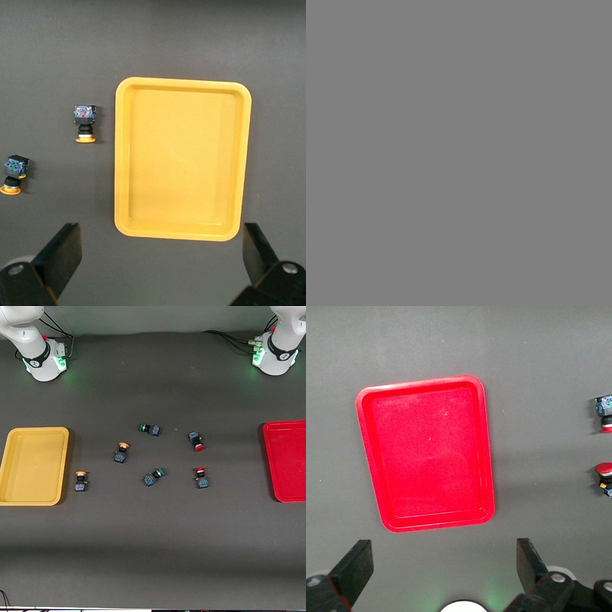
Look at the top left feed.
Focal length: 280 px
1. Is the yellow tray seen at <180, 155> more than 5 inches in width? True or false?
True
